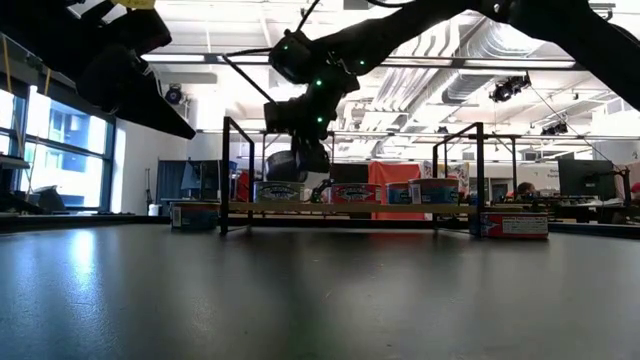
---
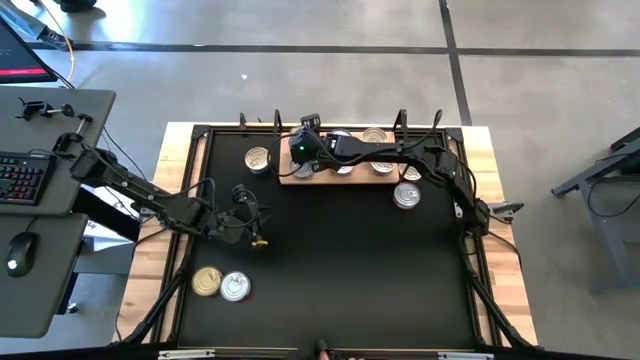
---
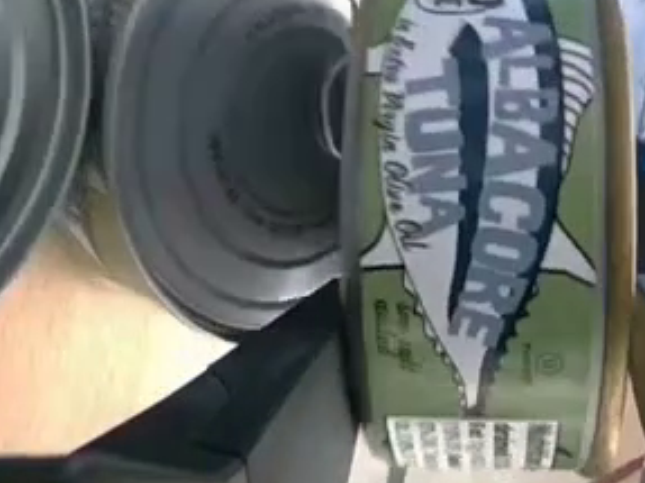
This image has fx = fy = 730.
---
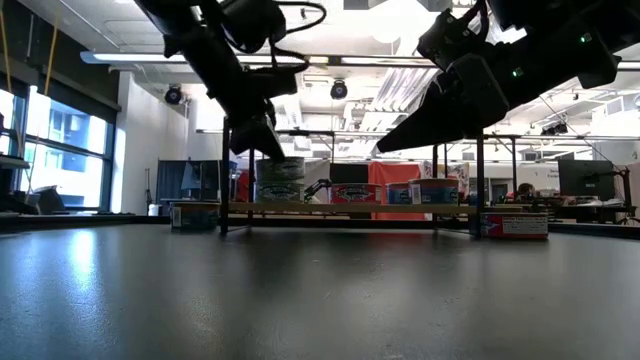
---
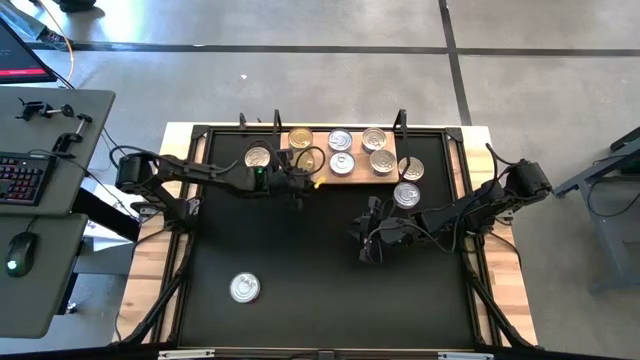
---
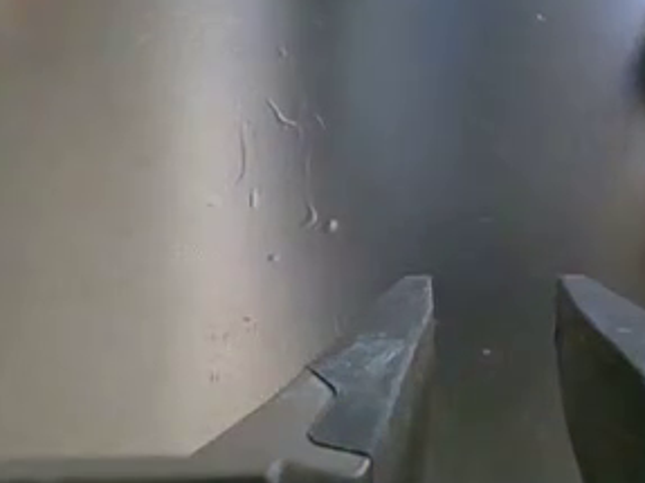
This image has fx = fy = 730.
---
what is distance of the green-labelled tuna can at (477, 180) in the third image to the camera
8.8 cm
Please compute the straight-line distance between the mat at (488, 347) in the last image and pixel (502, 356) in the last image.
0.5 cm
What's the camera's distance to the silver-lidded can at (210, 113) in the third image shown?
10.8 cm
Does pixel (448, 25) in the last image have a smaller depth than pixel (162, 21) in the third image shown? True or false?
false
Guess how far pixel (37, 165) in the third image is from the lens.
9.3 cm
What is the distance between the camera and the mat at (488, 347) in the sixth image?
21.7 cm
